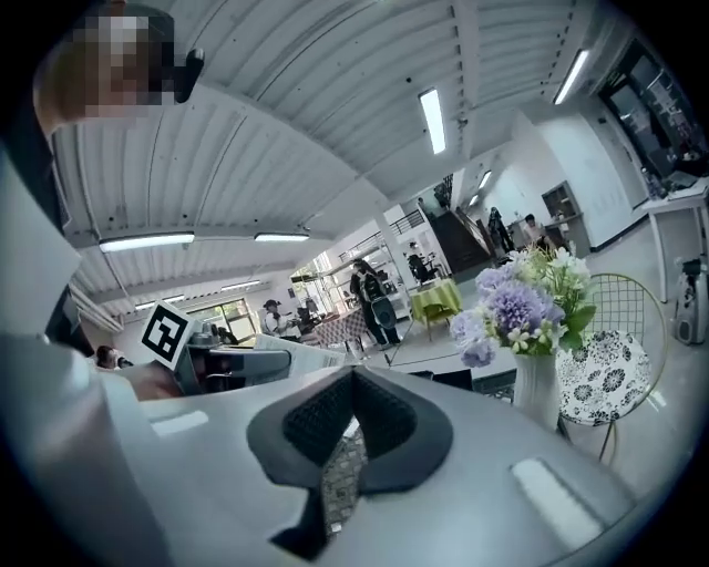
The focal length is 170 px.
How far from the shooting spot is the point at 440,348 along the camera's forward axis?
1868 mm

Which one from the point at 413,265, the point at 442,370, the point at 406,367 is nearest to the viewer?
the point at 442,370

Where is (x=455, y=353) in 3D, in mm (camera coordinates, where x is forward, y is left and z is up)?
(1589, -1107, -761)

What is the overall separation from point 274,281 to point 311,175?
148.75 inches

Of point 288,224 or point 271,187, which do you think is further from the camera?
point 288,224

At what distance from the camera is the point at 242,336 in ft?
15.417

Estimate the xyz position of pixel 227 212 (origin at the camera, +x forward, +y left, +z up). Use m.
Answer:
(2.011, 1.876, 1.071)

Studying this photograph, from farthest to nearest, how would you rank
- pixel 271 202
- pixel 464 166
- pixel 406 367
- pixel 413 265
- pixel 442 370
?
1. pixel 413 265
2. pixel 464 166
3. pixel 271 202
4. pixel 406 367
5. pixel 442 370

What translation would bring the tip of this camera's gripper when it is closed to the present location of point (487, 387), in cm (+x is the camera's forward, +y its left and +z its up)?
(26.0, -39.9, -24.9)

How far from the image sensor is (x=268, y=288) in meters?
5.090

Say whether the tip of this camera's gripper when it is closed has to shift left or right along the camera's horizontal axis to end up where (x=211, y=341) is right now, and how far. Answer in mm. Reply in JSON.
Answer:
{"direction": "left", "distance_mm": 180}

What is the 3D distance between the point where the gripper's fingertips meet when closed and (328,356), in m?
0.143

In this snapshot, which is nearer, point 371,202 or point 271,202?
point 271,202

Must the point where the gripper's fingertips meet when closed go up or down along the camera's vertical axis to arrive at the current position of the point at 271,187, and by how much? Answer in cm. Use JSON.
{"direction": "up", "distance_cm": 143.3}

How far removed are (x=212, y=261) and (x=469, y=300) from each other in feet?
17.636

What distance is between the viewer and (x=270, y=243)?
3.546 meters

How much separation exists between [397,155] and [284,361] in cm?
323.5

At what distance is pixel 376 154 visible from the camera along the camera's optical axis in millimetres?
2215

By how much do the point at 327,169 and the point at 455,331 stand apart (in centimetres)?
272.3

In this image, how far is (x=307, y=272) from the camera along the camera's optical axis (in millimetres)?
4994

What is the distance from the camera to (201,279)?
10.158ft

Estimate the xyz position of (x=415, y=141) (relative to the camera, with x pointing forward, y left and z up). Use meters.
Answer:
(1.984, -0.928, 2.167)

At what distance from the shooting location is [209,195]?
1.562 m

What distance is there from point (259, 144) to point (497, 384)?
8.124ft

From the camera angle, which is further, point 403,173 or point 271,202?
point 403,173

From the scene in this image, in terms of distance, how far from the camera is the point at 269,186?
200.6 centimetres

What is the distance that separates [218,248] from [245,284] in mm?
1804
